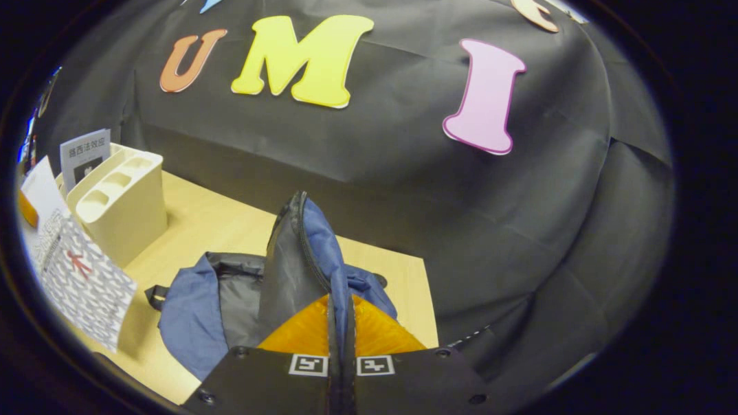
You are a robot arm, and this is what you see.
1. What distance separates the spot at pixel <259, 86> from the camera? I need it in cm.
Maybe 46.0 cm.
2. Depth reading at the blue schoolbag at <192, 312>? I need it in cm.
I'd say 22.2 cm.
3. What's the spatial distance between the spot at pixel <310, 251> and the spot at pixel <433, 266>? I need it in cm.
Around 53.2 cm, point to point.
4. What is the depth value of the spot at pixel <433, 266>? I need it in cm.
Roughly 60.8 cm.
